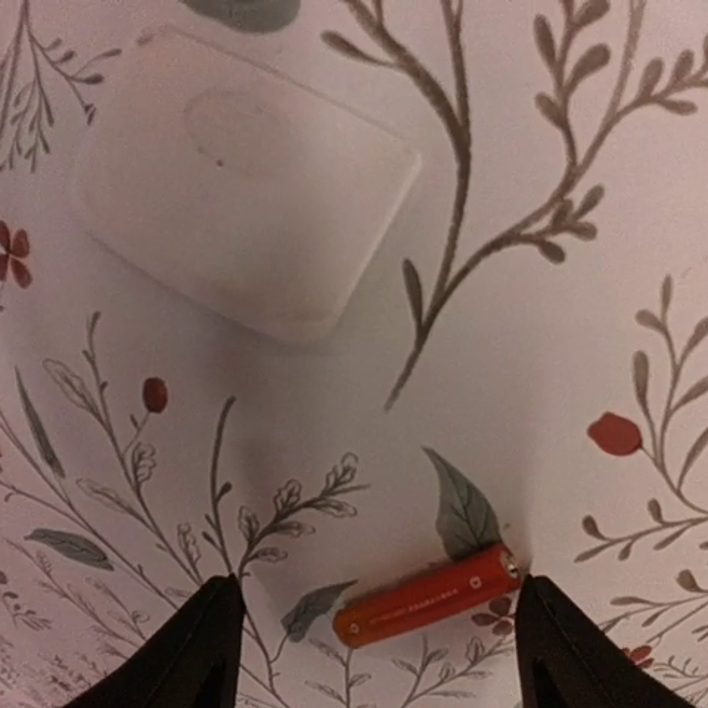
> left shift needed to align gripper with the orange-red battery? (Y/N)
N
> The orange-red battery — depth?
Close to 9 cm.
